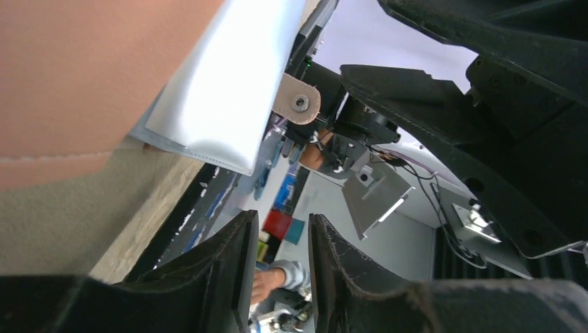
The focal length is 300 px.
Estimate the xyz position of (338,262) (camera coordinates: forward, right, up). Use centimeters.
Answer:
(8.5, 1.1, -2.7)

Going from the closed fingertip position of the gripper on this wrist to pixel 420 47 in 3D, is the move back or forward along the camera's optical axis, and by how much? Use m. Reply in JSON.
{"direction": "forward", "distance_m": 0.461}

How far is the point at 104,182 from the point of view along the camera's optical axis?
0.284 feet

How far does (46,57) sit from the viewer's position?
0.156 feet

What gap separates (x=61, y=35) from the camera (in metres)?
0.048

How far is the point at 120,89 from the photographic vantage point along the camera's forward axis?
6.8cm

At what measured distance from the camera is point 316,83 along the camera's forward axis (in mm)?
388

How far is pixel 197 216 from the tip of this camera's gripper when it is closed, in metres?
0.117

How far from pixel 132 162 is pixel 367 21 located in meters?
0.626

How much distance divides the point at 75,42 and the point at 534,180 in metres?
0.171

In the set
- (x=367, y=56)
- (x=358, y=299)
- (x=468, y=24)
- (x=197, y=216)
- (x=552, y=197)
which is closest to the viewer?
(x=358, y=299)

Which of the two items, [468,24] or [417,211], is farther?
[417,211]

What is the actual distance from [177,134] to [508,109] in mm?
156

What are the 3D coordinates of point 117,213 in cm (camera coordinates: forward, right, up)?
(10.4, -6.3, -1.6)

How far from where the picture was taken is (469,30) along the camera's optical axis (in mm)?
103

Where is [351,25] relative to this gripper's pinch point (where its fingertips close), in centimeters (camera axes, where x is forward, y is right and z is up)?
(47.8, 12.1, 32.4)

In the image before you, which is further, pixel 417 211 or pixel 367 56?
pixel 417 211

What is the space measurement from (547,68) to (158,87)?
0.407 feet

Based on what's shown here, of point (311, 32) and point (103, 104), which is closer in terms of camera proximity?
point (103, 104)

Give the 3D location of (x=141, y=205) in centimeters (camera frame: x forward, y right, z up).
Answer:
(12.4, -6.5, -1.6)

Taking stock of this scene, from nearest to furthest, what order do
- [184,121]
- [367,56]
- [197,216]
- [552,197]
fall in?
1. [184,121]
2. [552,197]
3. [197,216]
4. [367,56]

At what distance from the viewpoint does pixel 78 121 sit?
0.200ft

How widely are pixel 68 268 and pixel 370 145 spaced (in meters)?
0.364

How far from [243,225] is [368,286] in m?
0.077

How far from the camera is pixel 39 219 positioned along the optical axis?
6.6cm

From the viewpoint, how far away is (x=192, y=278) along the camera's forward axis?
0.230 ft

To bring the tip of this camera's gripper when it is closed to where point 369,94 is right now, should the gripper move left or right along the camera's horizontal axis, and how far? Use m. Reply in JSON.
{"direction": "right", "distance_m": 0.040}
